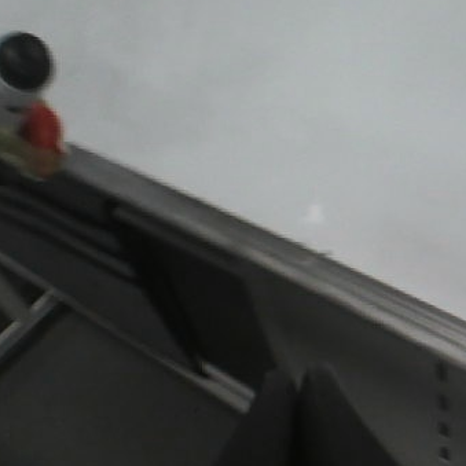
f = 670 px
Sweeping your eyes left to right across the picture, which one do you see second, the held marker at pixel (14, 92) or the ledge at pixel (404, 314)?
Answer:
the ledge
If the gripper always grabs whichever remaining object is closest to the camera, would it grab the held marker at pixel (14, 92) earlier than the ledge at pixel (404, 314)?
Answer:
yes
If this photo were printed on thin paper and held up to a light, would the held marker at pixel (14, 92) look to the right or left of the ledge at pixel (404, 314) when seen from the front?
Answer:
left
Under the convention that brightness falls off with distance from the lens in a depth image, which object shows up more dimly, the ledge at pixel (404, 314) or the held marker at pixel (14, 92)?
Answer:
the ledge
